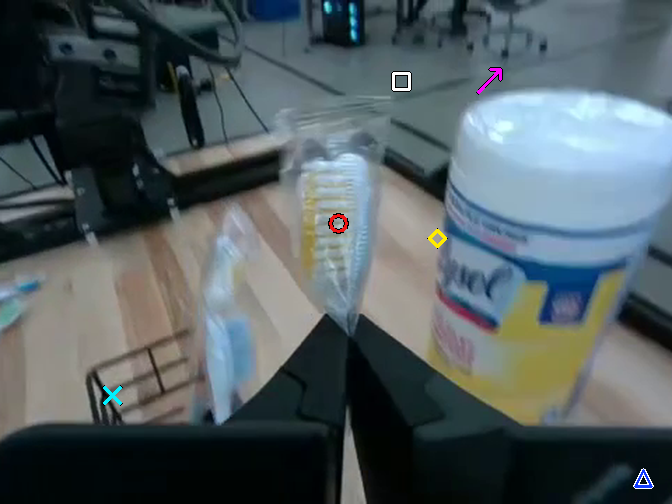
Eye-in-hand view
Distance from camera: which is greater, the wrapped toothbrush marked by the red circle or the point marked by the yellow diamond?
the point marked by the yellow diamond
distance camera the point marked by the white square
roughly 377.9 cm
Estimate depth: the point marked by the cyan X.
roughly 36.1 cm
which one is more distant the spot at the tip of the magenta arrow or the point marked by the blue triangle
the spot at the tip of the magenta arrow
